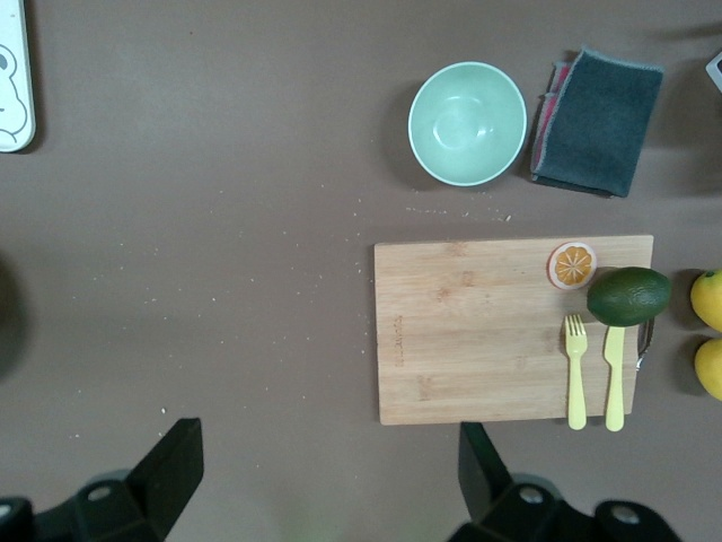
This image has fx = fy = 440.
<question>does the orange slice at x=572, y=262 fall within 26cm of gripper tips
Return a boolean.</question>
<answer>False</answer>
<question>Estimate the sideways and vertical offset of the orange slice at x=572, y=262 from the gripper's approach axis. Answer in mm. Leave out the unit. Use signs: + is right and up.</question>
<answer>259, 31</answer>
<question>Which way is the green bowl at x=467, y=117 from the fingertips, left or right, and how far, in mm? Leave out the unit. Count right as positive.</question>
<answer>128</answer>
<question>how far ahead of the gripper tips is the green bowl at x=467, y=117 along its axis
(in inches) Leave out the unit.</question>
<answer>13.2</answer>
